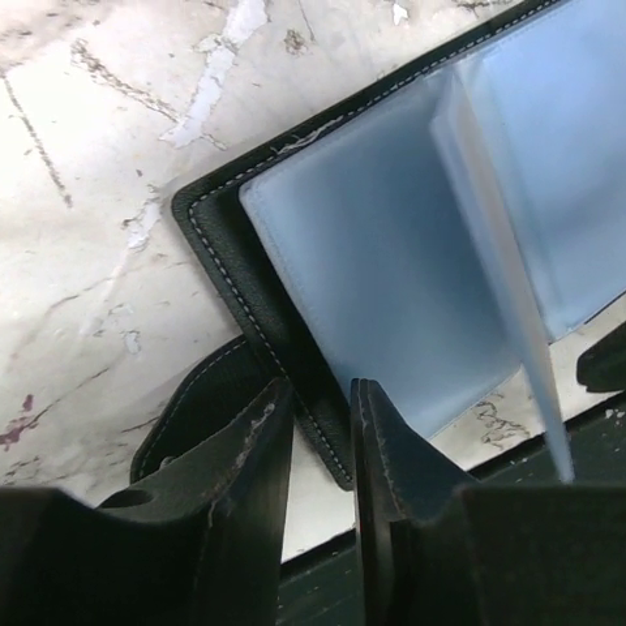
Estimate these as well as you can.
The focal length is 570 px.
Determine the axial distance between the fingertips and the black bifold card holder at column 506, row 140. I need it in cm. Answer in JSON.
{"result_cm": 6.1}
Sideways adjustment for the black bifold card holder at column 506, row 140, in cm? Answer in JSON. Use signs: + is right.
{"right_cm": 5.2}
